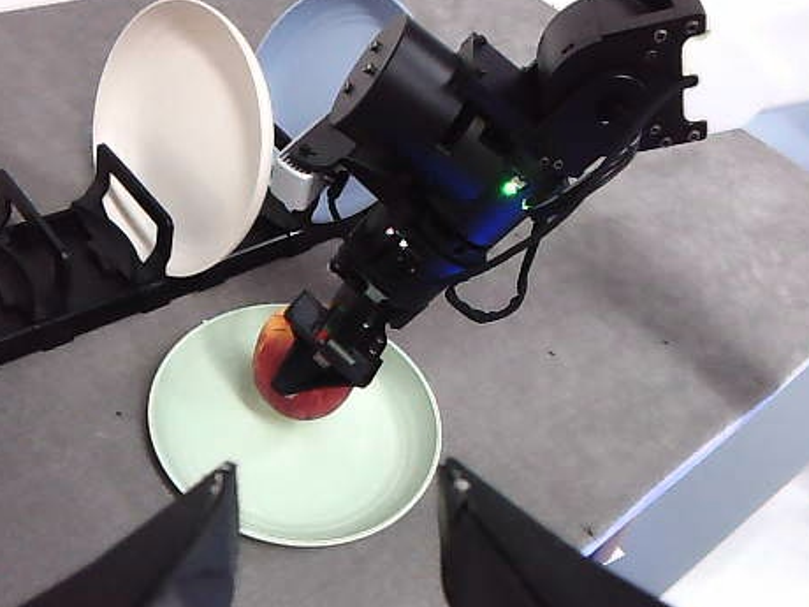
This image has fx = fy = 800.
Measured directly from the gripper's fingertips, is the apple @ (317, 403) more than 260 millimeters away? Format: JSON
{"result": true}
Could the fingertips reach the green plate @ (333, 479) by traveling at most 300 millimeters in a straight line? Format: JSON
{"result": false}
